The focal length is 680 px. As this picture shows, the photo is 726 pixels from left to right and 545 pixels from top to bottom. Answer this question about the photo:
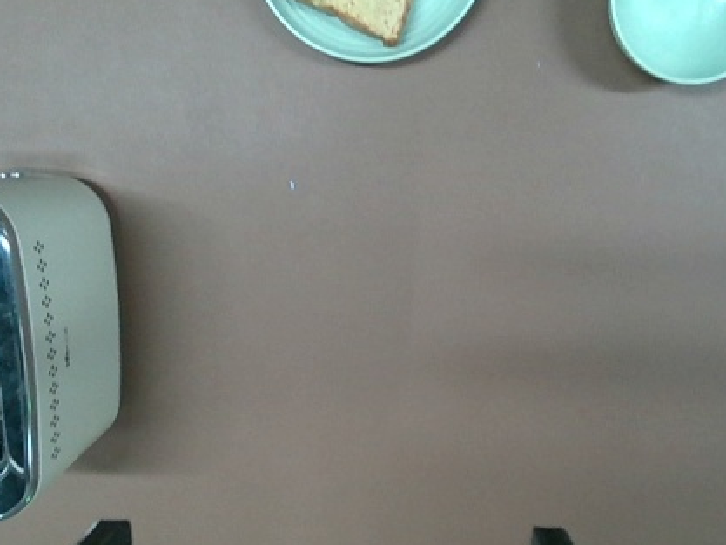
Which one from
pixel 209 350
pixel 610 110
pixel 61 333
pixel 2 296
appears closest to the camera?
pixel 2 296

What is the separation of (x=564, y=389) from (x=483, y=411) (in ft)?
0.26

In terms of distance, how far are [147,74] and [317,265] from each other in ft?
0.73

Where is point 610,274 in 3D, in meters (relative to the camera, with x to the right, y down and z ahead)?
(0.225, 0.002, 0.611)

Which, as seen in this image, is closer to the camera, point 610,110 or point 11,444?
point 11,444

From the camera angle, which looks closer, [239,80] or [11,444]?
[11,444]

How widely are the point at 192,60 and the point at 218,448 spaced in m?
0.36

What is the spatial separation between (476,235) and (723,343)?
253 mm

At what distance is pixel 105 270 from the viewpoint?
59.1cm

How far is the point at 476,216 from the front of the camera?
609 millimetres

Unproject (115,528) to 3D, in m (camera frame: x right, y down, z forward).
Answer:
(-0.053, 0.055, 0.142)

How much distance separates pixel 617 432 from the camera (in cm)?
63.4

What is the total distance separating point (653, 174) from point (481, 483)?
32.9 centimetres

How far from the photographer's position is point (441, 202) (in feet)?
2.00

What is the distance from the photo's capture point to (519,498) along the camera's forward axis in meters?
0.65

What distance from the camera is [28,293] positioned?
1.549 feet

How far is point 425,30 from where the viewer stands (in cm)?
57.9

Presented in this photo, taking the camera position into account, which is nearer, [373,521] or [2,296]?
[2,296]

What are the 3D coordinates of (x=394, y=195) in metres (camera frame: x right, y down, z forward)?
(0.028, -0.068, 0.609)

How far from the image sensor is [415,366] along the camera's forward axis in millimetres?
633

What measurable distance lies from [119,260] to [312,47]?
0.854 ft

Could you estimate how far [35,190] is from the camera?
52.1 cm

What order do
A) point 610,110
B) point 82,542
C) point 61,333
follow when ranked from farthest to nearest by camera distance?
point 610,110
point 61,333
point 82,542
